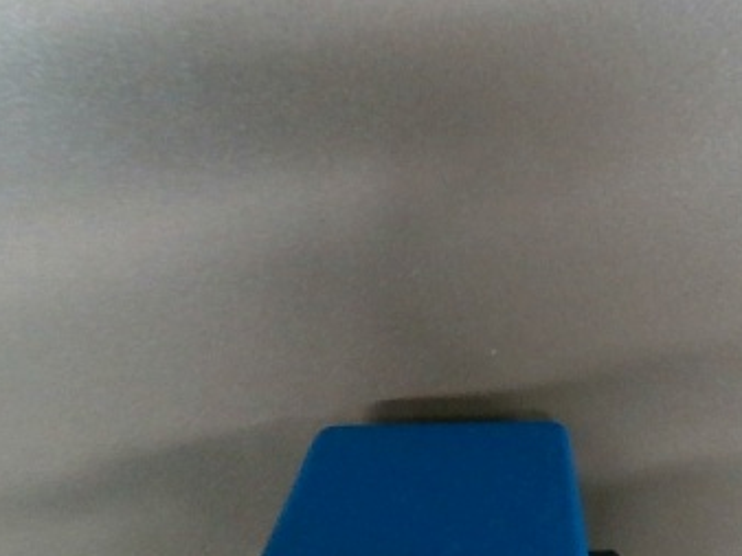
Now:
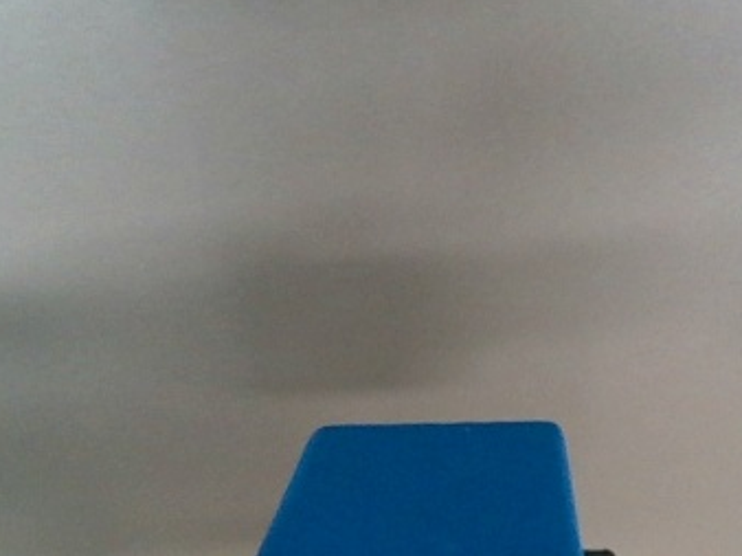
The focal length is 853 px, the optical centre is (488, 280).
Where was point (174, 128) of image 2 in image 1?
out of view
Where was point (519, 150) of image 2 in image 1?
[163, 169]
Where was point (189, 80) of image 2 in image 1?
out of view
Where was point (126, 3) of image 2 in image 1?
out of view
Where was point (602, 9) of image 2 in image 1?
out of view
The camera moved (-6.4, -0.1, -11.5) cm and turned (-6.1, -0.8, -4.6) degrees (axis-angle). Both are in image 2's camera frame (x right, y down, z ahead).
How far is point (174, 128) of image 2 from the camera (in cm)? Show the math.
In image 1: out of view, so can't triangulate
Estimated depth ≈ 27.8 cm
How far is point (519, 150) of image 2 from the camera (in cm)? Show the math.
In image 1: (163, 169)
Lens distortion: small
Corrected for the turn = (163, 169) rotated by (6.1, 0.8, 4.6) degrees = (184, 50)
Disparity in x = 184 - 519 = -335 px
Pixels from centre = 184 - 488 = -304 px
Depth = (focal length · move right - pixels from centre · move ahead) / disparity = (853 · (-6.4) - (-304) · (-11.5)) / (-335) = (-5459.2 - 3496) / (-335) = -8955.2 / (-335) = 26.7 cm
